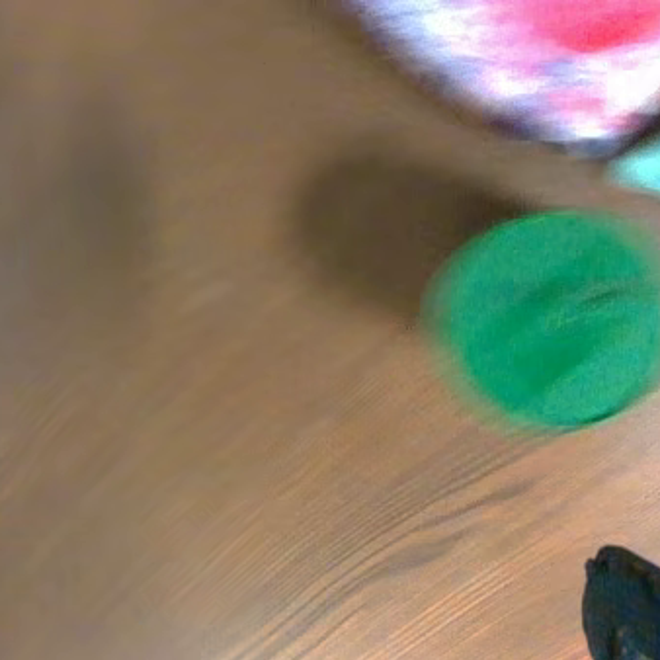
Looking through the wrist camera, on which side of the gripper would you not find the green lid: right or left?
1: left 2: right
1
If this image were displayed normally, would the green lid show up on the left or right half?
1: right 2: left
1
